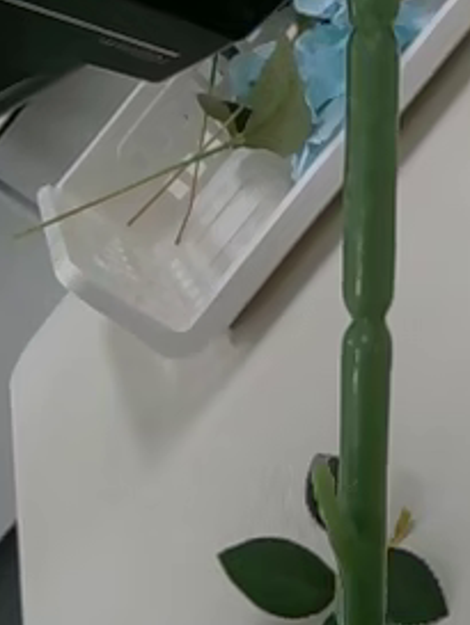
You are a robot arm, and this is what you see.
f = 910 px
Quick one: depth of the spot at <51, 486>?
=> It's about 29 in away.
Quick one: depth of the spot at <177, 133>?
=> It's about 32 in away.
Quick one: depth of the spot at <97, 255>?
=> It's about 28 in away.
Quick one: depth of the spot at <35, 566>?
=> It's about 26 in away.
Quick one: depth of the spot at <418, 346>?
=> It's about 18 in away.
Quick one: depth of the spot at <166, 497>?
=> It's about 23 in away.
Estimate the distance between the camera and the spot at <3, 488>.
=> It's roughly 106 in from the lens.
